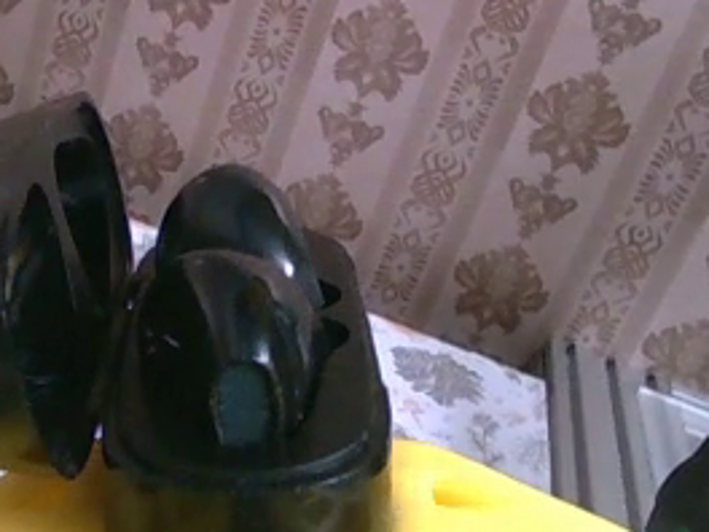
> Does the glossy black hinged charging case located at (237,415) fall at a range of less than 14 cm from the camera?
yes
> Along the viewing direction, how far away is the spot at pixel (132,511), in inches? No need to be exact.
The camera is separated from the spot at pixel (132,511) by 3 in.
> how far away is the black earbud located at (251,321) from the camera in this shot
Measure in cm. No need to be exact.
Relative to the camera, the black earbud located at (251,321) sits at a depth of 7 cm.
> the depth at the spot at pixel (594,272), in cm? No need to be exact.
The spot at pixel (594,272) is at a depth of 76 cm.
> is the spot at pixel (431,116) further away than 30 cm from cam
yes
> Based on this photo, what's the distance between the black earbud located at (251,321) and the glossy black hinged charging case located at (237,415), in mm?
As the crow flies, the black earbud located at (251,321) to the glossy black hinged charging case located at (237,415) is 6 mm.
